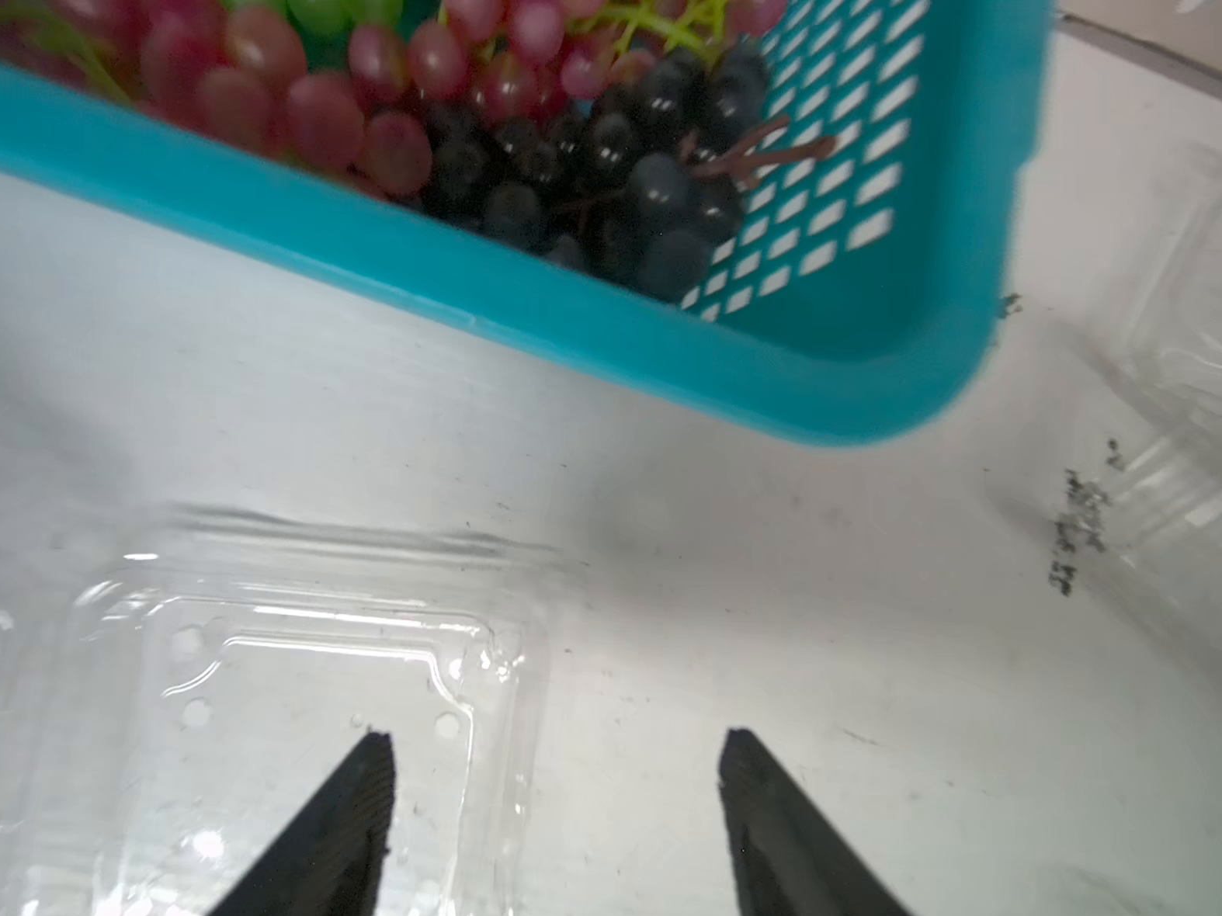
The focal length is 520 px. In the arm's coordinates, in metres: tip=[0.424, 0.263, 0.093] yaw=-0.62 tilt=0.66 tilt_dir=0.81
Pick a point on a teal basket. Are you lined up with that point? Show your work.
Teal basket: pixel (840, 279)
Where the gripper would land if lowered vertically: (536, 673)
Error right in the picture ≈ 0.061 m
Error up in the picture ≈ 0.090 m
Picture right, in the arm's axes = (cos(yaw), sin(yaw)) = (cos(-0.62), sin(-0.62)) = (0.814, -0.581)
Picture up, in the arm's axes = (-sin(yaw), cos(yaw)) = (0.581, 0.814)
Move = error right × picture right + error up × picture up = 0.061 × (0.814, -0.581) + 0.090 × (0.581, 0.814) = (0.102, 0.038) m
Target = tip + move = (0.424, 0.263) + (0.102, 0.038) = (0.526, 0.301) m
Length of the move = √(0.102² + 0.038²) = 0.109 m
Lined up (within 0.02 m)? 0.109 ≥ 0.02, so no
